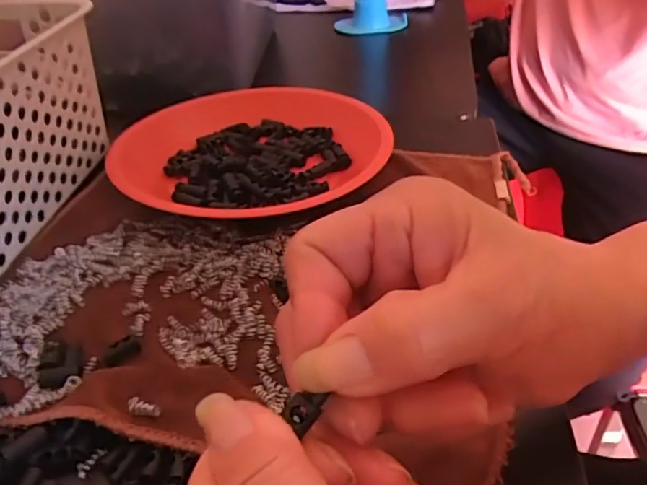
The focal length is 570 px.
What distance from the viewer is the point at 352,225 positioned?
0.17 metres

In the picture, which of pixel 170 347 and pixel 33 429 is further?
pixel 170 347

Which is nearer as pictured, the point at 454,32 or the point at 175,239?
the point at 175,239

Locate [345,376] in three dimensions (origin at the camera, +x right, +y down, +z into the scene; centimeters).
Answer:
(0.6, 3.6, 15.4)

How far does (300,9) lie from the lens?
81.7 cm

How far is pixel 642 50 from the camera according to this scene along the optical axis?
28.05 inches

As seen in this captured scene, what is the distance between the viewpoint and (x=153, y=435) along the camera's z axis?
241 mm

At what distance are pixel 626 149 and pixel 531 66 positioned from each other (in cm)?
18.7

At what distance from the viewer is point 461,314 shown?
15.0cm

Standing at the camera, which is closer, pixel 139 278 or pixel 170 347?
pixel 170 347

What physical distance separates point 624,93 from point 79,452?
77.7 cm

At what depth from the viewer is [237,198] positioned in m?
0.37

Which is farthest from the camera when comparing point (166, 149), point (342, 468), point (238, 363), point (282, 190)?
point (166, 149)

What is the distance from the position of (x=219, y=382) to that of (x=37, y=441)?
0.261 ft

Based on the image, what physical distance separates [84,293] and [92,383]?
8.5cm

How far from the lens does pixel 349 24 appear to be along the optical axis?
71.4cm

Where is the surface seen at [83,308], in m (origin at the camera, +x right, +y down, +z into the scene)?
(-0.135, 0.037, 0.320)

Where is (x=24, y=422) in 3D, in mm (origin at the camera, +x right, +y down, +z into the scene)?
(-131, 79, 250)

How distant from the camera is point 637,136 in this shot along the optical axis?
0.79m

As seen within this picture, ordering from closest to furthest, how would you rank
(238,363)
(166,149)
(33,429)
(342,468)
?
(342,468) → (33,429) → (238,363) → (166,149)

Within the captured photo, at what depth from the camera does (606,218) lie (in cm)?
83.8

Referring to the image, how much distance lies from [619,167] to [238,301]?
2.242 ft

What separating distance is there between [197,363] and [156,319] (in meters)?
0.05
